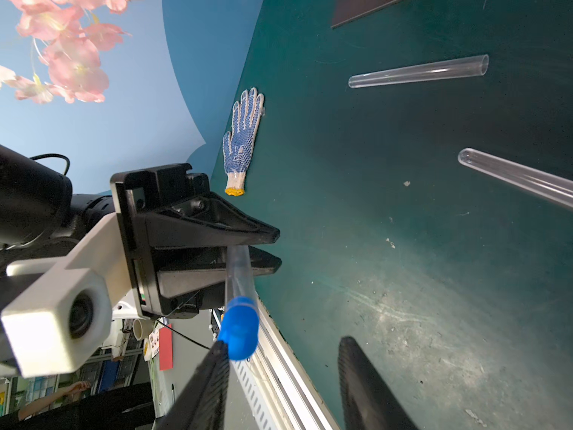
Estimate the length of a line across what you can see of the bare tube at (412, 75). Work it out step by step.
Actual span: about 14.9 cm
Edge pixels: (348, 85), (488, 64)
Span in the image = sqrt((488 - 348)^2 + (85 - 64)^2) = 142 px
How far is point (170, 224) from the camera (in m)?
0.16
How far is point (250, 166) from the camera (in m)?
0.51
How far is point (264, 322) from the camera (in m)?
0.41
